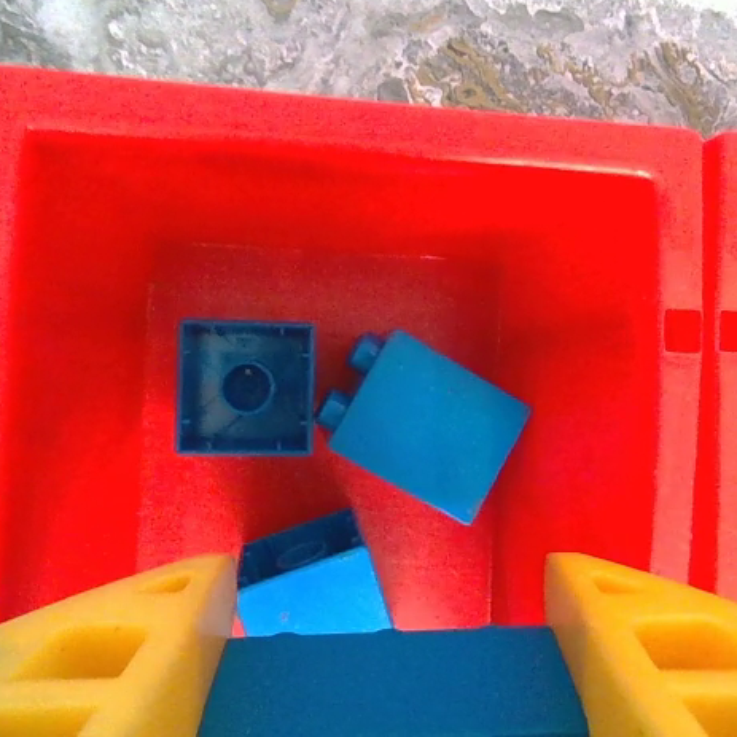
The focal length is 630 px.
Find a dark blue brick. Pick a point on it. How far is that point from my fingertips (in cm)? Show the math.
Where the fingertips would meet: pixel (387, 590), depth ~ 9.3 cm
Dark blue brick: pixel (389, 685), depth ~ 7.3 cm
Forward = object depth - fingertip depth = 7.3 - 9.3 = -2.0 cm
Right of the fingertips ~ 0.0 cm
Down from the fingertips ~ 0.4 cm
Total distance = sqrt(forward**2 + right**2 + down**2) = sqrt((-2.0)**2 + 0.0**2 + 0.4**2) = 2.0 cm
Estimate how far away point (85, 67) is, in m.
0.168
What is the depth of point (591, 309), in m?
0.124
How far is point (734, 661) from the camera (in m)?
0.066
